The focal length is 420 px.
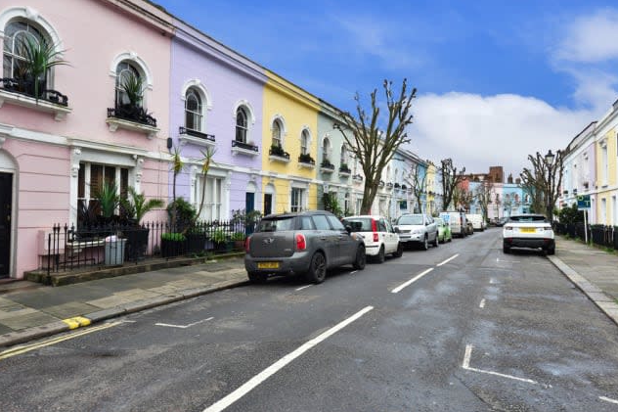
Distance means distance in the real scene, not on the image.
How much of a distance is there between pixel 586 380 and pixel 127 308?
668 cm

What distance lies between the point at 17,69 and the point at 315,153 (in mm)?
15145

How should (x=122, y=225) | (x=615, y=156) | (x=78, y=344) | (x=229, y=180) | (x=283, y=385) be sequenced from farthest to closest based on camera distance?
(x=615, y=156), (x=229, y=180), (x=122, y=225), (x=78, y=344), (x=283, y=385)

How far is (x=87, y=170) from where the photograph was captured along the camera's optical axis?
11.0m

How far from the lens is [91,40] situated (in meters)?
11.1

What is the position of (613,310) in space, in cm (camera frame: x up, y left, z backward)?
(-184, -535, -735)

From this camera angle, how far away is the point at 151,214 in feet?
42.2

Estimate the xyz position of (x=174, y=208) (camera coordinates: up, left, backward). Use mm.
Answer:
(-90, 4137, -12875)

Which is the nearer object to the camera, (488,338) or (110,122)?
(488,338)

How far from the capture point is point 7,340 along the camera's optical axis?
5537 millimetres

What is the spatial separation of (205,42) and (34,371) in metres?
13.0

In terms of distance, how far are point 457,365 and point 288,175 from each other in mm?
16049

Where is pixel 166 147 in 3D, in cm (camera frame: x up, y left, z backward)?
(188, 456, -1342)

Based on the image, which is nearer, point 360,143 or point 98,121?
point 98,121

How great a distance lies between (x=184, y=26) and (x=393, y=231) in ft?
34.7

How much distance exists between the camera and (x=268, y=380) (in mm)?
4186

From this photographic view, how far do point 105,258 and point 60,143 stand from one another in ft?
9.82

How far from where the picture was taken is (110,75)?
11559 mm

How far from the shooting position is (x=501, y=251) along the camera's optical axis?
2006 centimetres

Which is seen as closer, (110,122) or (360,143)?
(110,122)

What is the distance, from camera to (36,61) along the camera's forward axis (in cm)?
934

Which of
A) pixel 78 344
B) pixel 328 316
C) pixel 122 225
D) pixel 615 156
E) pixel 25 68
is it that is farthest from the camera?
pixel 615 156

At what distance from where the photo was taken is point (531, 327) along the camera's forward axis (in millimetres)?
6318
